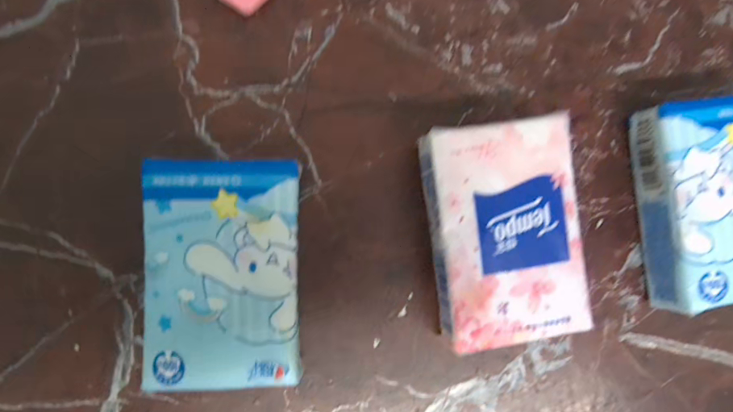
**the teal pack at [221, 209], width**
About 5.0 centimeters.

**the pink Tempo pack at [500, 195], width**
About 5.2 centimeters.

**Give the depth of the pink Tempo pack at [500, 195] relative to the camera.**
About 18.8 centimeters.

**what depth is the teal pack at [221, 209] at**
About 17.9 centimeters.

